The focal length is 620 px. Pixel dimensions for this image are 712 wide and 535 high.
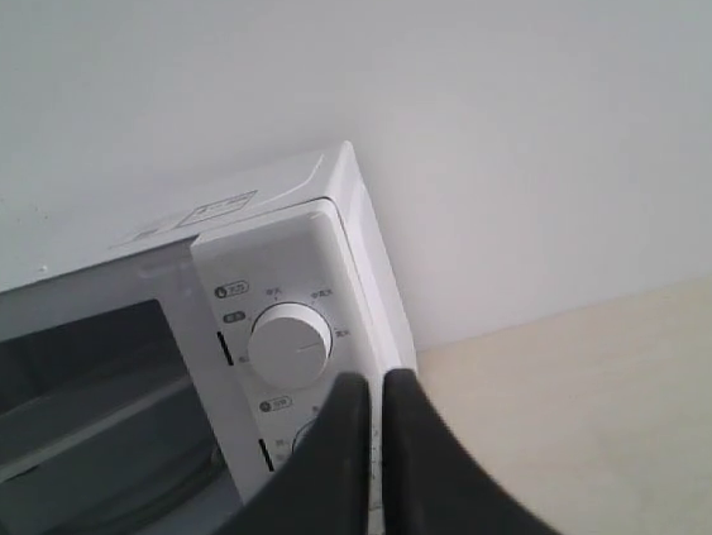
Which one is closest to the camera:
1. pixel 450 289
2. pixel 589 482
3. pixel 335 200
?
pixel 335 200

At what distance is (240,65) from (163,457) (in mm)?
367

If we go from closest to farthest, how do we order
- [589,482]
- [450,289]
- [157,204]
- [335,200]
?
[335,200], [589,482], [157,204], [450,289]

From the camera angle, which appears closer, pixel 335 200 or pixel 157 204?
pixel 335 200

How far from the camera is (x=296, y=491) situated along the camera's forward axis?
0.253ft

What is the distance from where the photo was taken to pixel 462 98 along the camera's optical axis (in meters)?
0.614

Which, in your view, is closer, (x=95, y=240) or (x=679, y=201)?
(x=95, y=240)

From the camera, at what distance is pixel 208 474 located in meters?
0.507

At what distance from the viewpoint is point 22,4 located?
1.959 feet

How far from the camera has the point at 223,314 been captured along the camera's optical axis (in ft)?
1.161

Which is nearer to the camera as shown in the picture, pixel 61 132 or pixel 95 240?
pixel 95 240

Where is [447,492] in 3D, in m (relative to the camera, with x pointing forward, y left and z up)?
(0.075, -0.011, -0.027)

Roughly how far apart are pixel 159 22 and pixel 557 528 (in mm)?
548

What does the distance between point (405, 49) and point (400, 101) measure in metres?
0.049

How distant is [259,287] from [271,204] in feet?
0.205

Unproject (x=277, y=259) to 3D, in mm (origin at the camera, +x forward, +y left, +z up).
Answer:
(342, 43, 4)

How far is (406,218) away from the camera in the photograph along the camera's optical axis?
66.1 centimetres

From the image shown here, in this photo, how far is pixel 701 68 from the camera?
59.8 centimetres

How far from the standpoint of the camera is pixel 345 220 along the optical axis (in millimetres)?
367

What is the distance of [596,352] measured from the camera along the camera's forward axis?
608 millimetres

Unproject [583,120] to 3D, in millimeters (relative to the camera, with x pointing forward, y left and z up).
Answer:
(619, -229, 147)

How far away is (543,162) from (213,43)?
1.147 feet

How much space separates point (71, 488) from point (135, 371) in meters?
0.113
